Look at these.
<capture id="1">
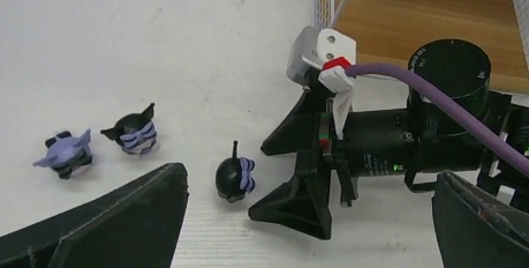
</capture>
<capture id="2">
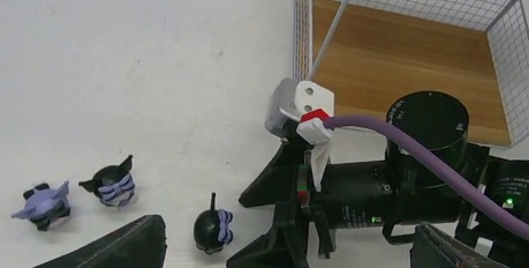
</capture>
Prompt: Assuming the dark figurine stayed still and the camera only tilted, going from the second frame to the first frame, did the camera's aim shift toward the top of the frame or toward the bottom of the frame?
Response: toward the bottom of the frame

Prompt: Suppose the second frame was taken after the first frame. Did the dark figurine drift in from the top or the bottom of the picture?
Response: the top

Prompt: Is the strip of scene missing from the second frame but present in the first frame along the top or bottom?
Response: bottom

